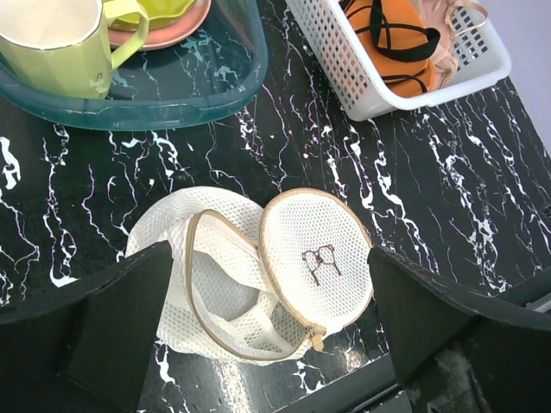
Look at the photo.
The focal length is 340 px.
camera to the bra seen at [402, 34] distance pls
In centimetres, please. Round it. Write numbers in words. forty-two centimetres
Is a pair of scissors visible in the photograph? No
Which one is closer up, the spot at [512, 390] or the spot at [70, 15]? the spot at [512, 390]
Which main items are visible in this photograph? Mesh bag, teal basin, green mug, bowls, white basket, garments
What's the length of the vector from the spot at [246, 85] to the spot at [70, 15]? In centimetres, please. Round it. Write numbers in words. fifteen centimetres
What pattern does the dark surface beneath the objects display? White marble-like veining
